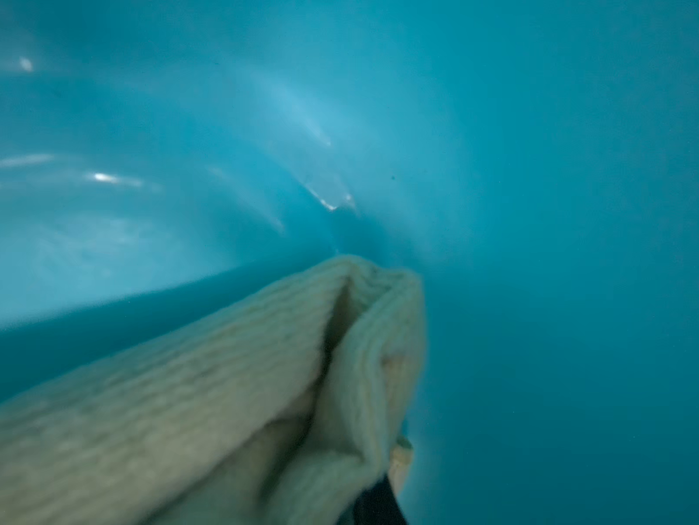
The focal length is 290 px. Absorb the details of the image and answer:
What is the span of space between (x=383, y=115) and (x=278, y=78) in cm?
2.3

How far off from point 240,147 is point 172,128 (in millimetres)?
14

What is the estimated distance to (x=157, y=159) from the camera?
0.206ft

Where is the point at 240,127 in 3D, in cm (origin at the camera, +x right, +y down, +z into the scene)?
(-2.4, -2.8, 6.5)

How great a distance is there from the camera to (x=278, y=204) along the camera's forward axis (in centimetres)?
7.5

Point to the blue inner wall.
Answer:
[578, 228]

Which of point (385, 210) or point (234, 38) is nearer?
point (234, 38)

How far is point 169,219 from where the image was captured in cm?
6.6

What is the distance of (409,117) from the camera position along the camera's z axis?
6.2 cm

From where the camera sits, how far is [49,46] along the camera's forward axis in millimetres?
50

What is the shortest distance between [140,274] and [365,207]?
0.178 feet

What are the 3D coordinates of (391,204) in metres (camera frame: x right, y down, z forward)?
(0.011, -0.014, 0.075)

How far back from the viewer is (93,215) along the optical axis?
2.38 inches

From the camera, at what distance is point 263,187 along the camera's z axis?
73 millimetres

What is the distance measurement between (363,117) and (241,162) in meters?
0.030

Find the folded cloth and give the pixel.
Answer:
(214, 386)

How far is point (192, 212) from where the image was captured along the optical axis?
0.068 meters

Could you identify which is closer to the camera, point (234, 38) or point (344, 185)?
point (234, 38)
